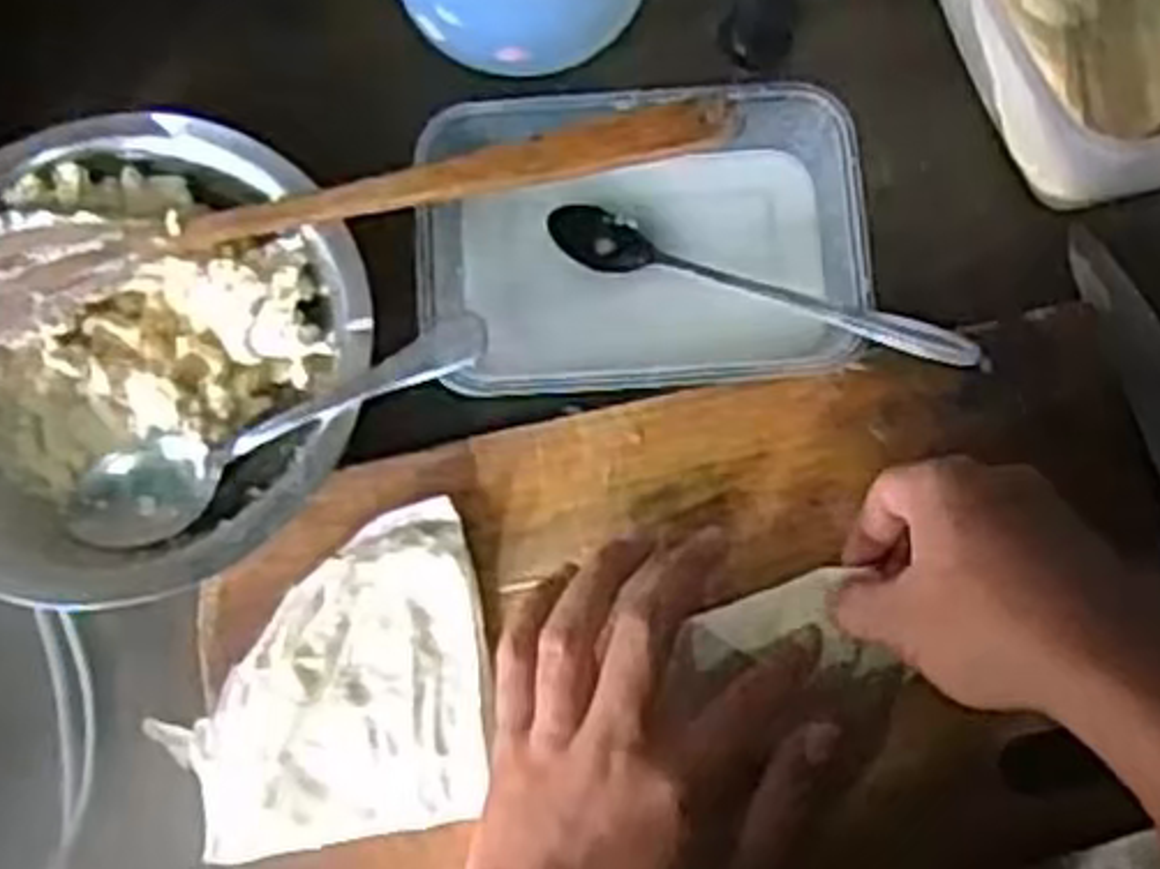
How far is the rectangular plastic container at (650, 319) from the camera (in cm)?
57.7
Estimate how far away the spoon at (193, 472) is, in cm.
54.1
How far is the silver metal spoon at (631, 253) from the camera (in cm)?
57.1
